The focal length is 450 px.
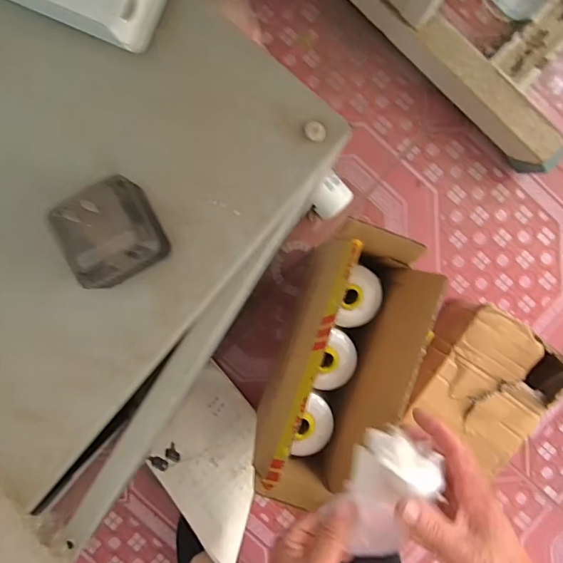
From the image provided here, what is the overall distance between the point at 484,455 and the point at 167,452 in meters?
0.417

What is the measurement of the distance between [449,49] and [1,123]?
579 millimetres

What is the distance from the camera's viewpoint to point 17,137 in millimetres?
323

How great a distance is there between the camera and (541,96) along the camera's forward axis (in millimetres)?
704

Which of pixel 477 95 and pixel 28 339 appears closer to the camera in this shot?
pixel 28 339

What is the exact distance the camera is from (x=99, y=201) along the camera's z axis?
0.274 m

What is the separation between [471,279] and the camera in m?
0.706

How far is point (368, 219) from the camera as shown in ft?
2.285

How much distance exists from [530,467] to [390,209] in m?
0.471

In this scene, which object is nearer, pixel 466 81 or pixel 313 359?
pixel 313 359

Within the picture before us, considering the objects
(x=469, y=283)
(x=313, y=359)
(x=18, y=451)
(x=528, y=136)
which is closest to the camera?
(x=18, y=451)

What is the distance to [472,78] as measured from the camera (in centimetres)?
63.6

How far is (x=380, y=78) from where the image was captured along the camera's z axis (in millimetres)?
694

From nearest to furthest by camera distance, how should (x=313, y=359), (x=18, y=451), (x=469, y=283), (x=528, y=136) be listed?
(x=18, y=451) → (x=313, y=359) → (x=528, y=136) → (x=469, y=283)

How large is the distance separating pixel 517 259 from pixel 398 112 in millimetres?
300

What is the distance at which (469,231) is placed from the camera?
0.708m

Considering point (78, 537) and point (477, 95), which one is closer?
point (78, 537)

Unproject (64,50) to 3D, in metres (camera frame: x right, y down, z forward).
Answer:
(-0.157, -0.167, 0.323)

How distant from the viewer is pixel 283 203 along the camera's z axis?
318 mm

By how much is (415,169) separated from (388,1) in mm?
236

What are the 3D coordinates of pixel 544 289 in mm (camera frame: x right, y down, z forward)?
(418, 13, 709)

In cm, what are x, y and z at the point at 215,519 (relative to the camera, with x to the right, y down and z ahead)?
(-9.6, 34.8, 65.0)

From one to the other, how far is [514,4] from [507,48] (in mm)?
78
